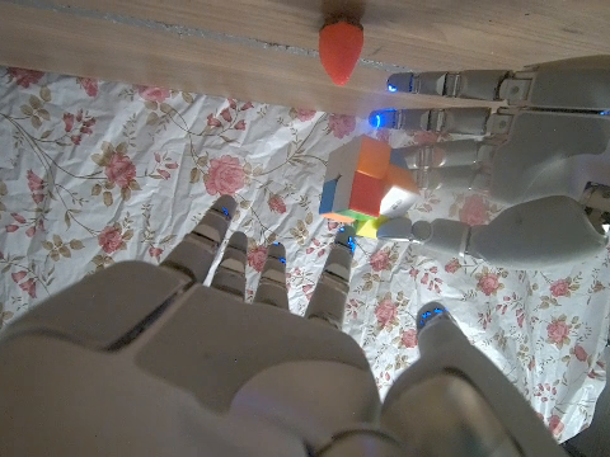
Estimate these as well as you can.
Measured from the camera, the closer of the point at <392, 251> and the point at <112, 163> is the point at <112, 163>.
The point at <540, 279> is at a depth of 31.4 inches.
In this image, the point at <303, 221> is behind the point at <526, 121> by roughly 17.1 inches.
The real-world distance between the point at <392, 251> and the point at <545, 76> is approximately 20.0 inches.
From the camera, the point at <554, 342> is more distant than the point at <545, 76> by 25.3 inches.
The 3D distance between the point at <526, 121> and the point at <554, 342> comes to 36.8 inches.
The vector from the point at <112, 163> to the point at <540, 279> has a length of 42.7 inches.
